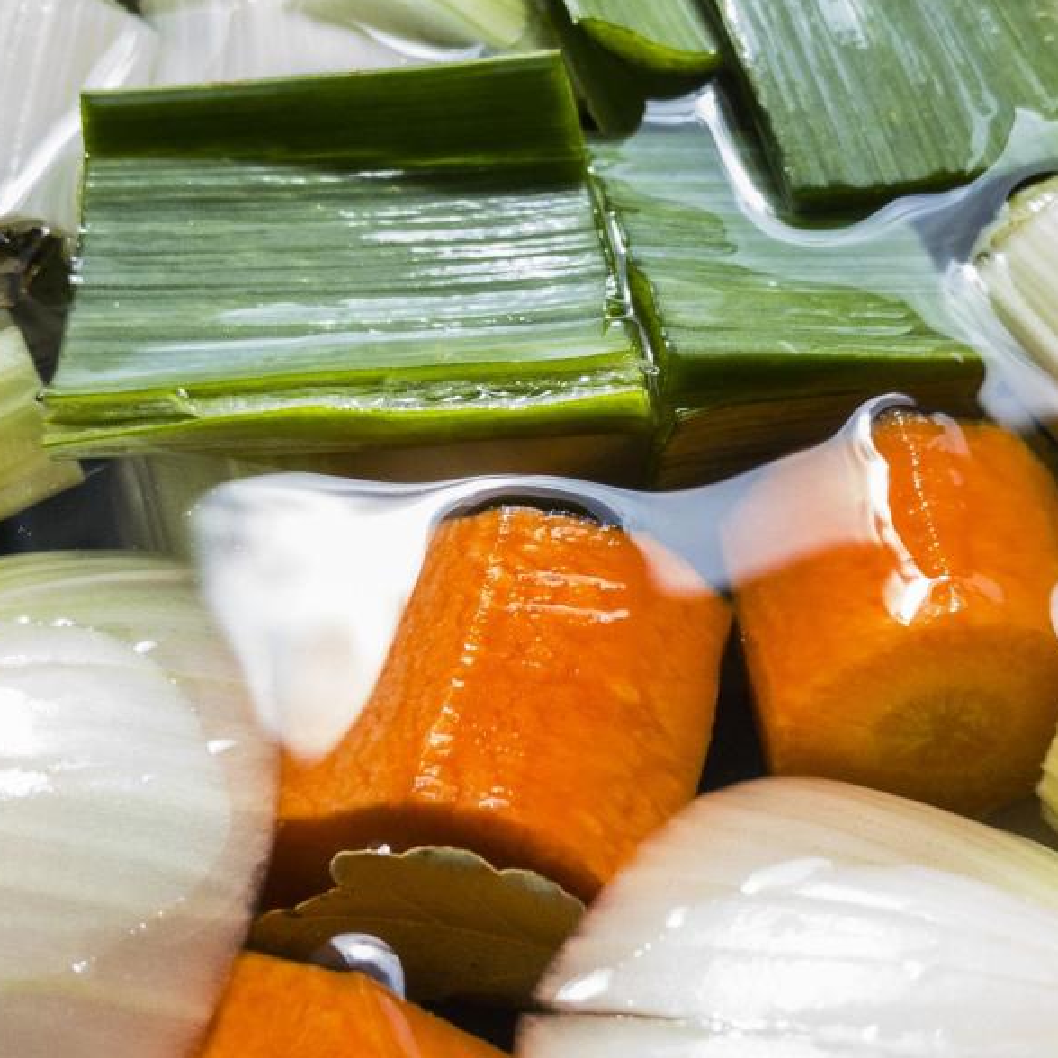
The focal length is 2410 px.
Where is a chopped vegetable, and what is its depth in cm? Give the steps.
Location: (346, 267)
Opposite edges: (78, 288), (609, 258)
Apparent span = sqrt((609 - 78)**2 + (288 - 258)**2) = 532 px
True span ~ 4.9 cm
Depth = focal length * true span / apparent span = 2410 * 4.9 / 532 = 22.2 cm
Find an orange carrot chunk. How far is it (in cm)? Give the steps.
Location: (520, 708)
Opposite edges: (270, 882), (702, 583)
Apparent span = sqrt((702 - 270)**2 + (882 - 583)**2) = 525 px
True span ~ 4.5 cm
Depth = focal length * true span / apparent span = 2410 * 4.5 / 525 = 20.7 cm
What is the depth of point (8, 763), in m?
0.19
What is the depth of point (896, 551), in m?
0.22
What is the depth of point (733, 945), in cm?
19.2
